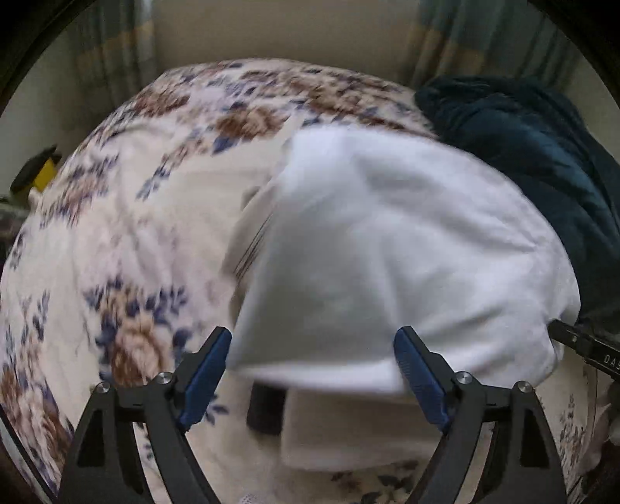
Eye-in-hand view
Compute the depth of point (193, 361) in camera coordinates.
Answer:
approximately 7.7 cm
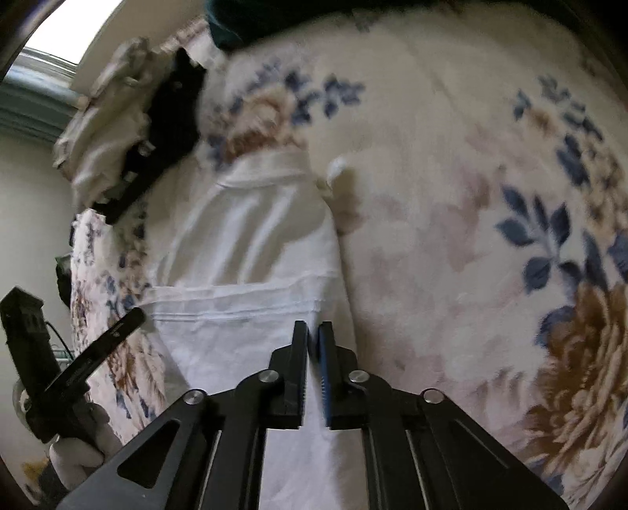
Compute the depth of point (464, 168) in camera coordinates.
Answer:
approximately 15.0 cm
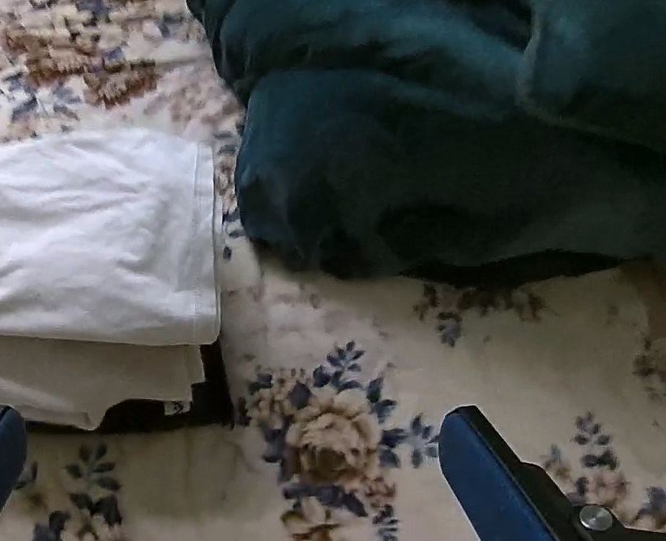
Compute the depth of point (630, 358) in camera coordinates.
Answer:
approximately 57.2 cm
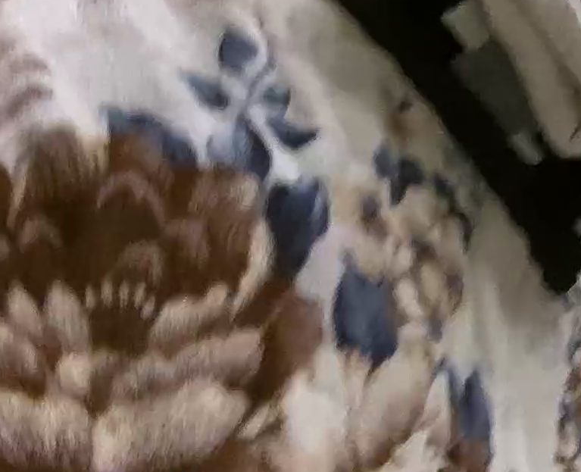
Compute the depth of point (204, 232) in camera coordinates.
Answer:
approximately 15.9 cm
